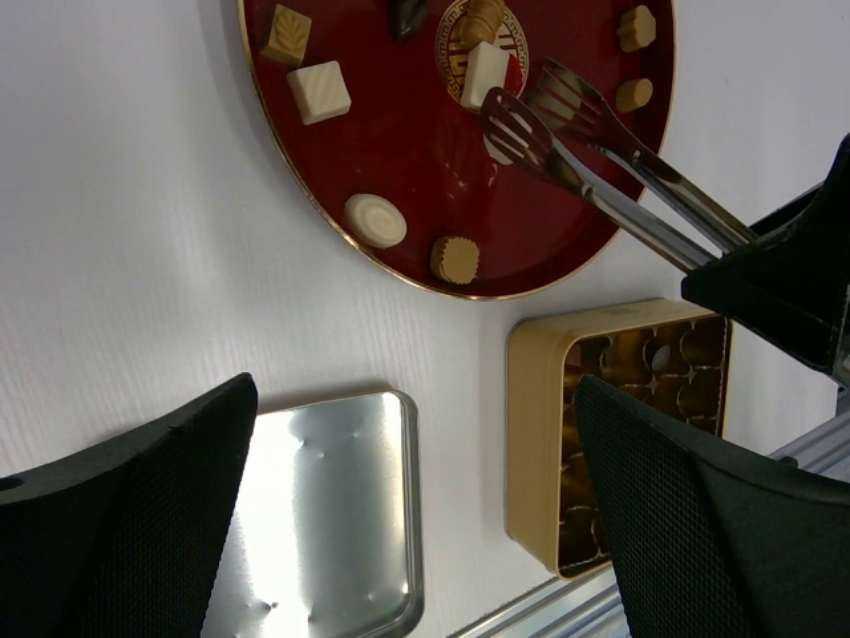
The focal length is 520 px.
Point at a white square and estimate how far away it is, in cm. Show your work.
Location: (484, 73)
Edge pixels: (465, 73), (505, 80)
Apparent size = sqrt((505 - 465)^2 + (80 - 73)^2) = 41 px
Actual size ≈ 2.5 cm
Depth = focal length * actual size / apparent size = 520 * 2.5 / 41 = 31.7 cm
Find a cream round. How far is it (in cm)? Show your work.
Location: (375, 219)
Edge pixels: (352, 196), (399, 243)
Apparent size = sqrt((399 - 352)^2 + (243 - 196)^2) = 66 px
Actual size ≈ 3.8 cm
Depth = focal length * actual size / apparent size = 520 * 3.8 / 66 = 29.9 cm
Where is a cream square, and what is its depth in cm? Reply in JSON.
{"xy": [320, 91], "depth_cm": 26.8}
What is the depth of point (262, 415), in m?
0.293
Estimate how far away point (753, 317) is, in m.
0.243
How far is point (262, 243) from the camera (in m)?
0.282
